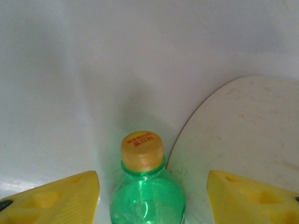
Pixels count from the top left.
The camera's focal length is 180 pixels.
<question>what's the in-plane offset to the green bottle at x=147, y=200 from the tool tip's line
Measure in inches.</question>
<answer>0.1 to the left, then 1.5 down</answer>
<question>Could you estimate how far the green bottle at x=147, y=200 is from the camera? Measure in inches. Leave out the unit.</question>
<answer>5.0</answer>
